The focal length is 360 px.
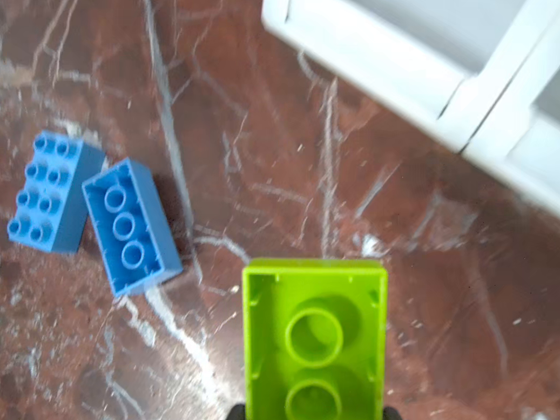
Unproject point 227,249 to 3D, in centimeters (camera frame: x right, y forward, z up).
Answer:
(-3.0, 21.4, -2.2)

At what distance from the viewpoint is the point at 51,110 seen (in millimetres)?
262

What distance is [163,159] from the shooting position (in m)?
0.233

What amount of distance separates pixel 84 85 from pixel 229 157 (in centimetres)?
11.7

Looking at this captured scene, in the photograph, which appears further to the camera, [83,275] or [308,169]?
[83,275]

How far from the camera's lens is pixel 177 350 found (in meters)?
0.213

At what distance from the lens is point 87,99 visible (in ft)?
0.835

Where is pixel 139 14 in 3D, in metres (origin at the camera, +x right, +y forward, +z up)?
(-0.092, 0.253, 0.122)

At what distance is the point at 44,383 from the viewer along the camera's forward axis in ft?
0.764

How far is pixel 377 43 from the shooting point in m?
0.163

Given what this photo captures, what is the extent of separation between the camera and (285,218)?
207 mm

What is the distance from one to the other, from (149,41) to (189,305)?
6.37 inches

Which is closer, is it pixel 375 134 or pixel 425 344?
pixel 425 344

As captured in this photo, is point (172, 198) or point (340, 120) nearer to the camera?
point (340, 120)

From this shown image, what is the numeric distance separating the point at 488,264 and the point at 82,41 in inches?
11.30

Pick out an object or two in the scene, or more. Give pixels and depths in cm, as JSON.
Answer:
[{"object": "lime green lego", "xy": [313, 336], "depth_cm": 8.4}]

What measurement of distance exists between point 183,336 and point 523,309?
0.180 meters

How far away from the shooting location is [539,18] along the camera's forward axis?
117 mm
